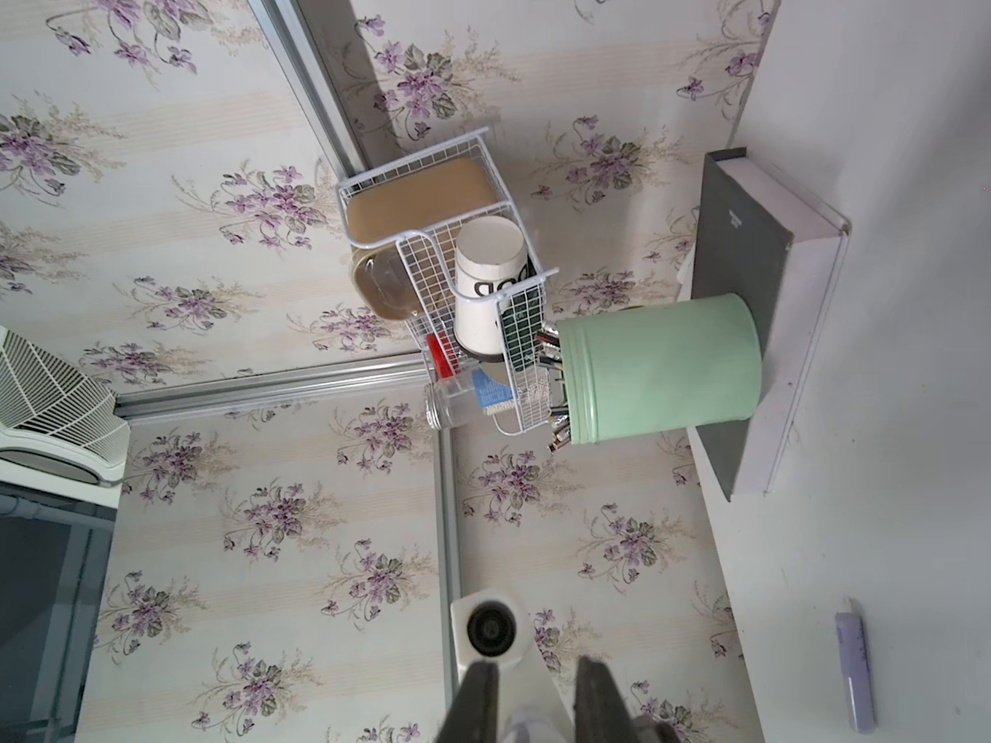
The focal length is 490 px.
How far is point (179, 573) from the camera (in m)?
0.79
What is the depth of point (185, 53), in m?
0.41
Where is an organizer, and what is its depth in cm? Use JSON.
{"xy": [429, 243], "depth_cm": 45.3}
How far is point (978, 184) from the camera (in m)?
0.24
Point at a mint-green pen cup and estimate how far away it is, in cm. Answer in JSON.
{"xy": [662, 367], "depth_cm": 39.3}
